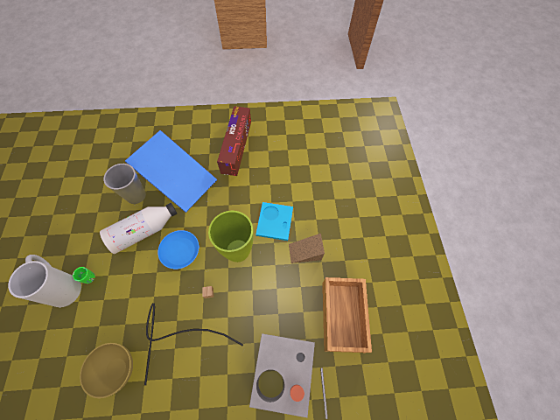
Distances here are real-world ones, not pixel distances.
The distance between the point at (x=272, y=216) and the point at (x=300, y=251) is 11.1 cm.
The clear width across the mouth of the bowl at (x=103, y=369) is 8.5 cm.
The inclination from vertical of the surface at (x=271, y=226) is 90 deg.
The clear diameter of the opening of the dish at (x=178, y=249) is 8.6 cm.
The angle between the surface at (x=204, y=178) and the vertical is 68 deg.
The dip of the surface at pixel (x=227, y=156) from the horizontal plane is 0 deg.
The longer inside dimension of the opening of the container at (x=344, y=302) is 12.2 cm.
